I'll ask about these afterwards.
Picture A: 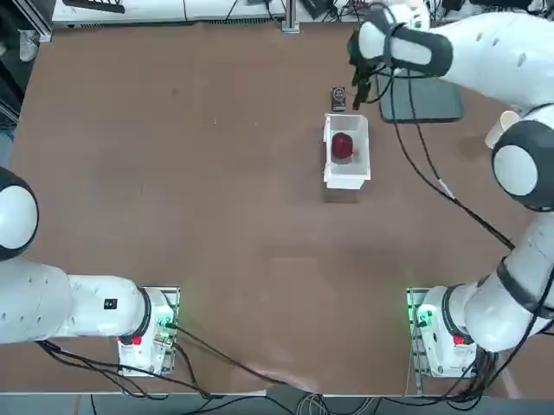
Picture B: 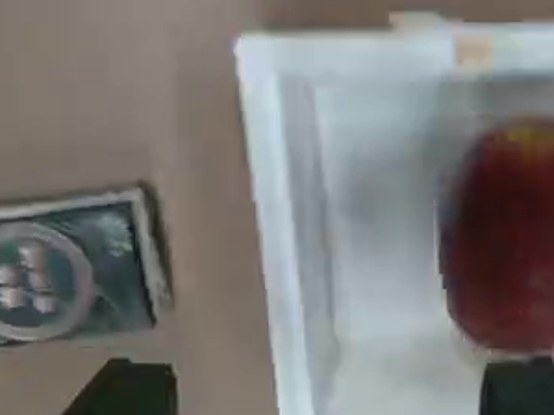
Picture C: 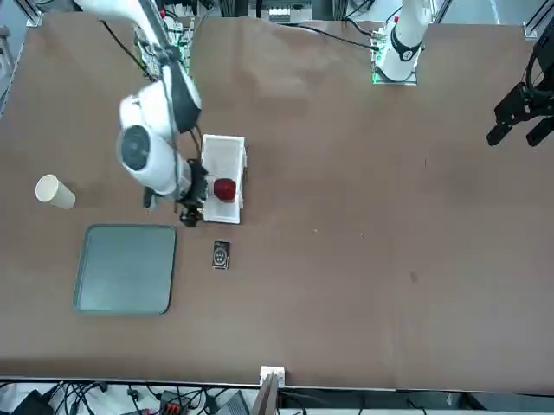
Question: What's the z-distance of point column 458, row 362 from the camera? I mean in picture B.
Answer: 29.3cm

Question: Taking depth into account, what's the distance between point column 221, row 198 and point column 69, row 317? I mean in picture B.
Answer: 7.4cm

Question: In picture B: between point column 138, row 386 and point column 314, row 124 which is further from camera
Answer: point column 314, row 124

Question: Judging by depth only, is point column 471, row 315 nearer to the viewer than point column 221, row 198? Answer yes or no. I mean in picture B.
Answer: yes

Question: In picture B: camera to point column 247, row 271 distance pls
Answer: 31.6cm

